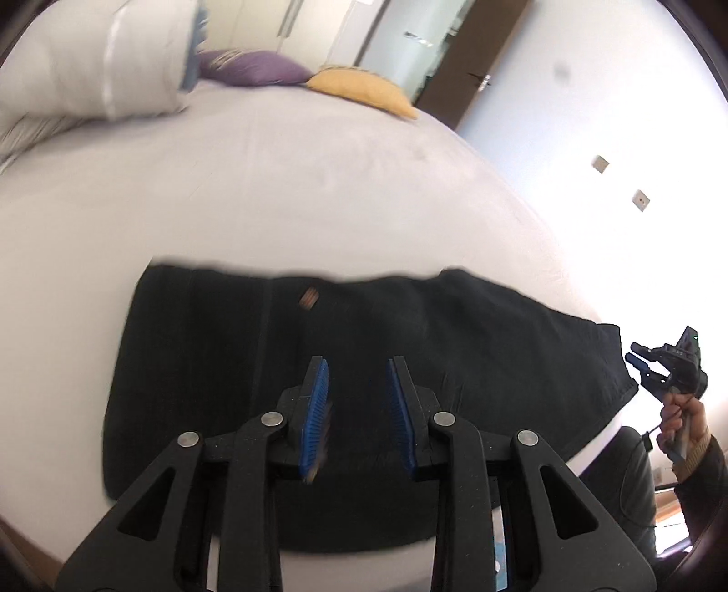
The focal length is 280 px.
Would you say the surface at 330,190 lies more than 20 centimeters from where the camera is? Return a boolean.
true

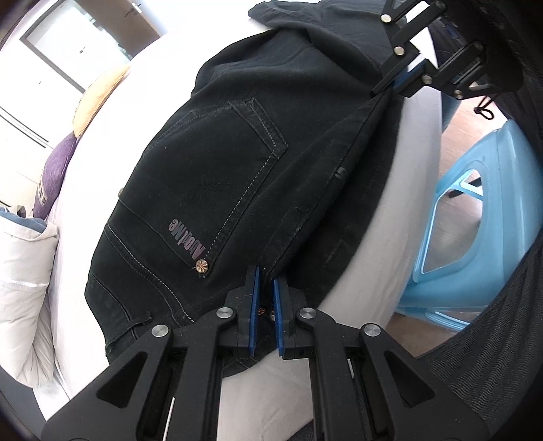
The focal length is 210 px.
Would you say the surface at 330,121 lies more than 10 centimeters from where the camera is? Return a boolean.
true

